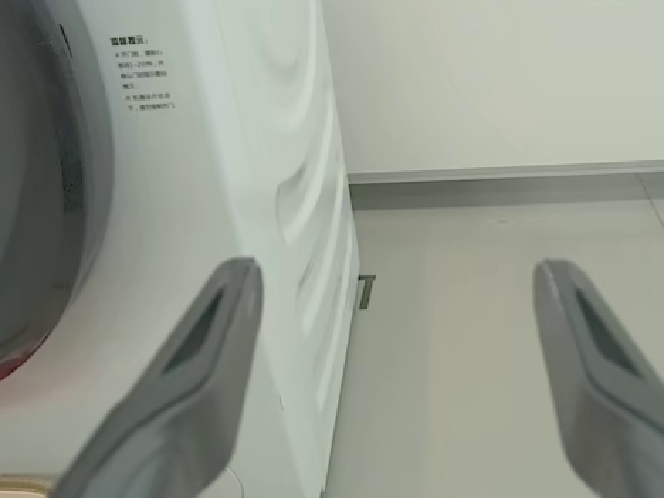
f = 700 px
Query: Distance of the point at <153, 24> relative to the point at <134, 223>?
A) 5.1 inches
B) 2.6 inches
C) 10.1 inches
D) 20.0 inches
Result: A
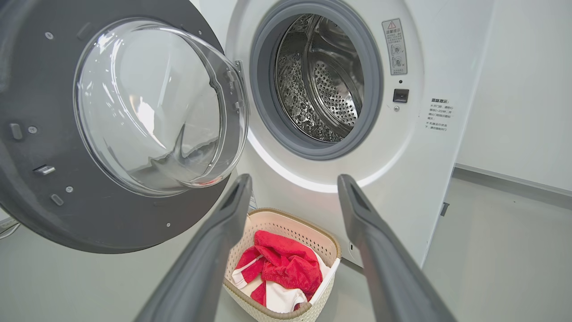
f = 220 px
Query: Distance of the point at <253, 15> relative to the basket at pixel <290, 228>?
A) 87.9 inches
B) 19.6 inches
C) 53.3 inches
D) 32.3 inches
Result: B
